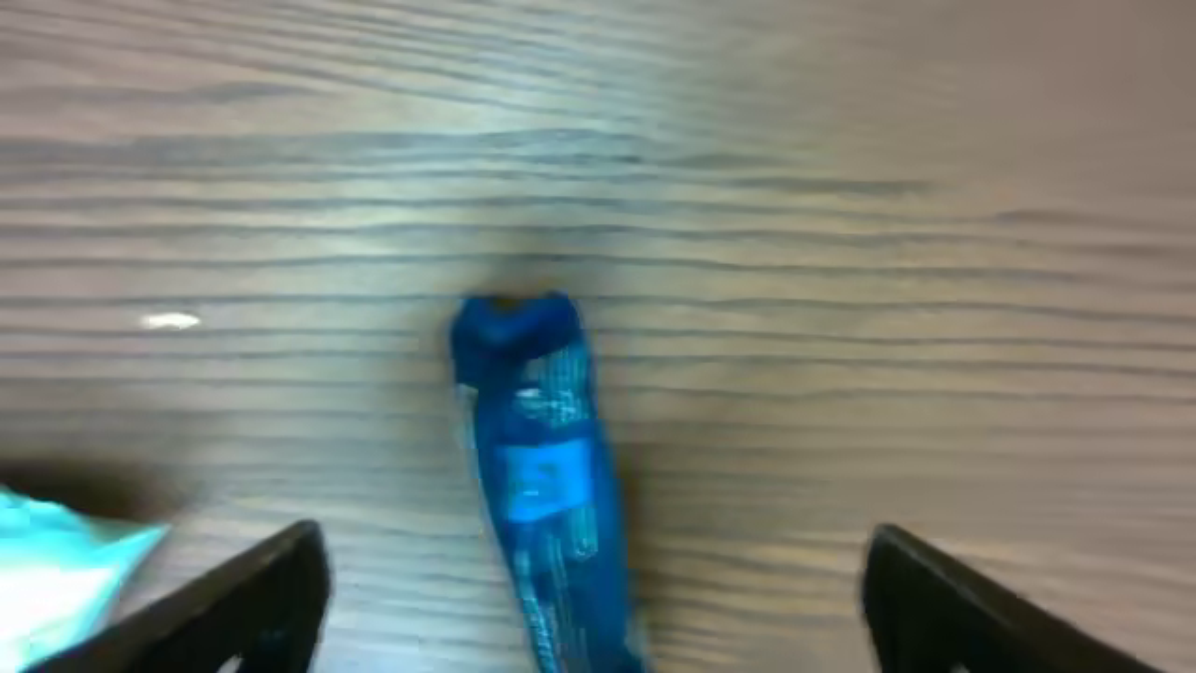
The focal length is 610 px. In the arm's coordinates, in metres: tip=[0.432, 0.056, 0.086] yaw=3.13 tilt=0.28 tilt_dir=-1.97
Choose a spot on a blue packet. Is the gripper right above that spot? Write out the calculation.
Blue packet: at (537, 445)
Spot straight below the gripper: (567, 433)
Gap right in the picture ≈ -0.008 m
Gap up in the picture ≈ -0.003 m
Picture right, in the arm's axes = (cos(yaw), sin(yaw)) = (cos(3.13), sin(3.13)) = (-1.000, 0.012)
Picture up, in the arm's axes = (-sin(yaw), cos(yaw)) = (-0.012, -1.000)
Move = gap right × picture right + gap up × picture up = -0.008 × (-1.000, 0.012) + (-0.003) × (-0.012, -1.000) = (0.008, 0.003) m
New position = tip + move = (0.432, 0.056) + (0.008, 0.003) = (0.440, 0.059) m
Distance to move = √(0.008² + 0.003²) = 0.009 m
Lined up (within 0.02 m)? 0.009 < 0.02, so yes
